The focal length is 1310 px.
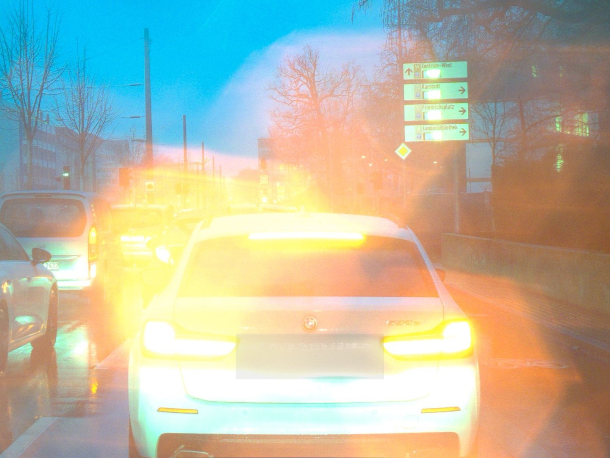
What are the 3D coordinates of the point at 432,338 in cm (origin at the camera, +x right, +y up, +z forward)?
(60, -51, 616)

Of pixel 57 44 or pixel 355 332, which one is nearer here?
pixel 355 332

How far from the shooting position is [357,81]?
36032 mm

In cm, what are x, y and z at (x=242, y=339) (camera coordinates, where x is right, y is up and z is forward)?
(-29, -51, 611)

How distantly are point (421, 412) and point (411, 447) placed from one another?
0.58ft

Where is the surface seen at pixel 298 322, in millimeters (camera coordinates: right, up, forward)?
(-31, -437, 6133)

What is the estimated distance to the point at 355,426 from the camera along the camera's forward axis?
6.06 meters

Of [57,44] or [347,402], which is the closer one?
[347,402]

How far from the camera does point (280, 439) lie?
6057 mm

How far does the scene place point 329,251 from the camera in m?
6.17

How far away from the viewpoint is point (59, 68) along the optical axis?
33810 millimetres

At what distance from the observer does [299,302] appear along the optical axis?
243 inches

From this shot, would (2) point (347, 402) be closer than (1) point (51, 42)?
Yes

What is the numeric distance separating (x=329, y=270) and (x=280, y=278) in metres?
0.24

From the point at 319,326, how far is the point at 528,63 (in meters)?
30.4

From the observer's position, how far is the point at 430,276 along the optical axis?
6218 millimetres

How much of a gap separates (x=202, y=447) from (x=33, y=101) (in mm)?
29087

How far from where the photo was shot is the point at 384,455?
6088 mm

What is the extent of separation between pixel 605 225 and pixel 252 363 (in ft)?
61.0

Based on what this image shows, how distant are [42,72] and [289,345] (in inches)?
1157

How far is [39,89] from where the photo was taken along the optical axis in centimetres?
3426
